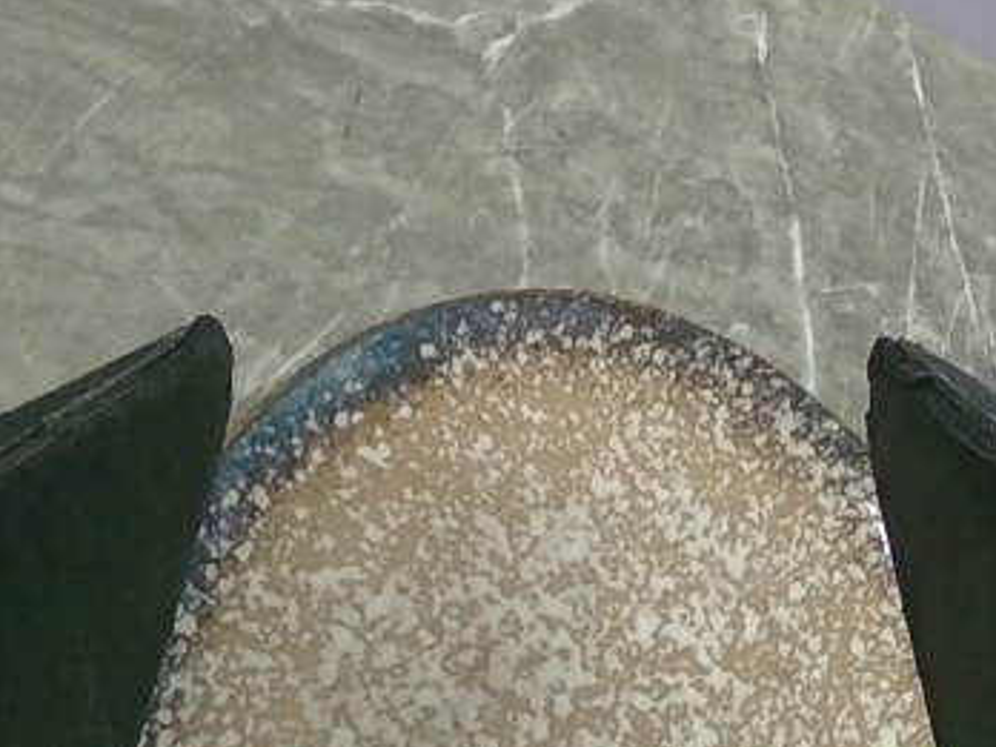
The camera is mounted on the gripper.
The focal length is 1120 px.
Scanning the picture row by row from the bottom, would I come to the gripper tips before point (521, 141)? Yes.
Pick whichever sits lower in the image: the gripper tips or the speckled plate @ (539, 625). The speckled plate @ (539, 625).
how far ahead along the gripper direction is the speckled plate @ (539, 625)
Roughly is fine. 3 centimeters.
